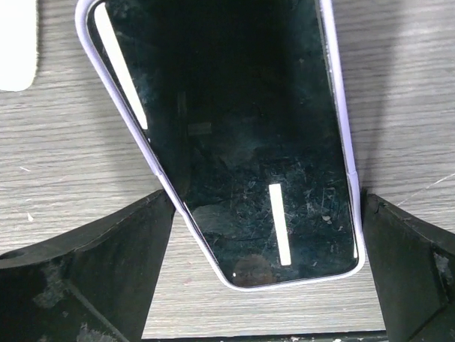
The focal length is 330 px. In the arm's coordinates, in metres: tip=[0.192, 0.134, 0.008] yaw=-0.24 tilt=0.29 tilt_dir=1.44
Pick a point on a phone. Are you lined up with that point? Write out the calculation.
Phone: at (212, 52)
Going straight down, the gripper lands at: (264, 199)
Error right in the image ≈ -0.017 m
Error up in the image ≈ 0.068 m
Image right, in the arm's axes = (cos(yaw), sin(yaw)) = (cos(-0.24), sin(-0.24)) = (0.971, -0.238)
Image up, in the arm's axes = (-sin(yaw), cos(yaw)) = (0.238, 0.971)
Move = error right * image right + error up * image up = -0.017 * (0.971, -0.238) + 0.068 * (0.238, 0.971) = (0.000, 0.070) m
Target = tip + move = (0.192, 0.134) + (0.000, 0.070) = (0.192, 0.204) m
Distance to move = sqrt(0.000^2 + 0.070^2) = 0.070 m
Lined up (within 0.02 m)? 0.070 >= 0.02, so no
